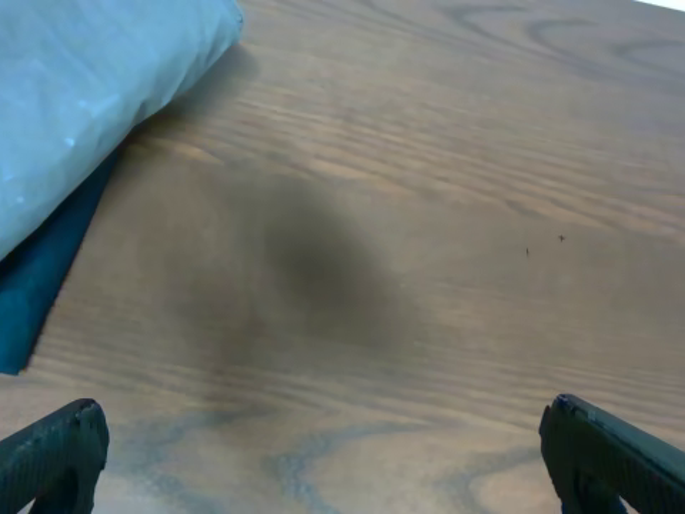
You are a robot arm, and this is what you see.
[request] closest to cam between point (64, 399) and point (575, 147)?
[reply] I'd say point (64, 399).
[request] Range to point (10, 269)? [cm]
[reply] That's 27.5 cm.
[request] Point (484, 291) is further than point (393, 461) by how much? [cm]
[reply] Just about 6.6 cm.
[request] Please compute the straight-line distance between point (575, 147) and point (10, 269). [cm]
[reply] Around 47.5 cm.
[request] What depth does the camera see point (103, 356) at? [cm]
[reply] I'd say 28.8 cm.
[request] How far is point (484, 291) to point (393, 461)? [cm]
[reply] I get 14.6 cm.
[request] Range to point (183, 394)? [cm]
[reply] Its depth is about 28.8 cm.
